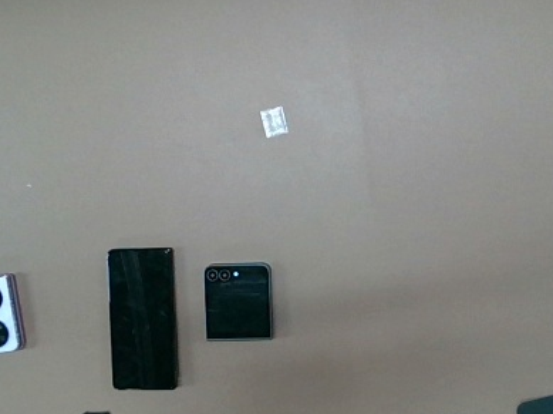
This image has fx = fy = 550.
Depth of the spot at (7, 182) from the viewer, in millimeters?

628 mm from the camera.

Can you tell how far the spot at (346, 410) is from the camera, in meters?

Maybe 0.603 m.

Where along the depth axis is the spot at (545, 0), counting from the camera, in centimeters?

About 56.4 cm.

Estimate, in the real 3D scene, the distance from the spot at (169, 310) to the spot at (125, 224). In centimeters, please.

Estimated: 10.7 cm.

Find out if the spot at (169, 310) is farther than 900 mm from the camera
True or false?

false

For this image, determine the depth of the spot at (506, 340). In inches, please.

I'd estimate 23.0 in.

